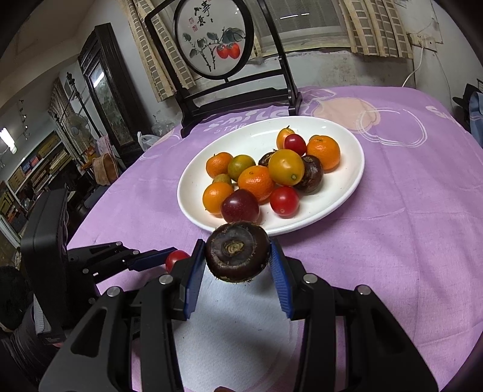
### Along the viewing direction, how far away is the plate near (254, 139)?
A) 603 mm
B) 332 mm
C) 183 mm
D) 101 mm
B

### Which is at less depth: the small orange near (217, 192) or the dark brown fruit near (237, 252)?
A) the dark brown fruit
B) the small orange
A

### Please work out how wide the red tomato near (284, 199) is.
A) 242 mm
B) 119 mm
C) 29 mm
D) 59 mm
C

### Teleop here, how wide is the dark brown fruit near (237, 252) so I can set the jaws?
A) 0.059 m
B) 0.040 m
B

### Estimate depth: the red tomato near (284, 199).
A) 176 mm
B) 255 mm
A

